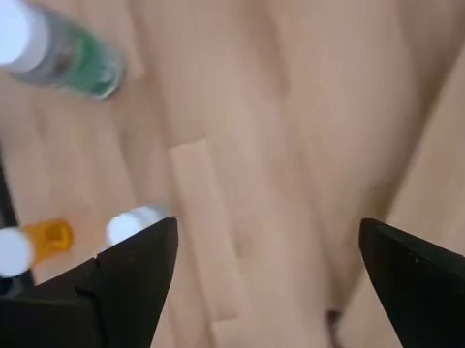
Query: how much up/down does the arm need to go, in the gripper's frame, to face the white-capped bottle @ x=28, y=42 straight on
Result: It's 0.068 m up.
Query: From the gripper's perspective, how far above or below its aim is the cap @ x=7, y=30?
Result: Looks like 0.075 m up.
Query: how far ahead of the gripper tips is the white-capped bottle @ x=28, y=42 along its axis
Result: 0.141 m more.
Query: Please report the left/right offset of the white-capped bottle @ x=28, y=42 from the gripper.
Result: 0.161 m to the left, more or less.
